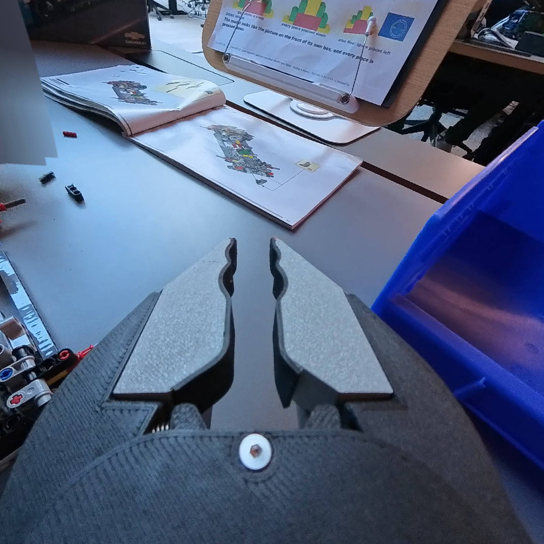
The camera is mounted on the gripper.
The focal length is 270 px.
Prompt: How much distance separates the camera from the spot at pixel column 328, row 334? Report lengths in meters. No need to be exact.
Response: approximately 0.08m

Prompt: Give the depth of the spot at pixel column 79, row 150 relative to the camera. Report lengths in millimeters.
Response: approximately 310mm

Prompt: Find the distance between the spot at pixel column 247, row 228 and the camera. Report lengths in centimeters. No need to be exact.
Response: approximately 27cm

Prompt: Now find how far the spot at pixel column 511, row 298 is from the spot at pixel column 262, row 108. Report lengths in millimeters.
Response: approximately 446mm

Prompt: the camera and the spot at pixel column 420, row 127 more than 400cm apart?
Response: no

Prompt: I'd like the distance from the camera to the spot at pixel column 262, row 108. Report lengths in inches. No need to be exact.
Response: approximately 19in

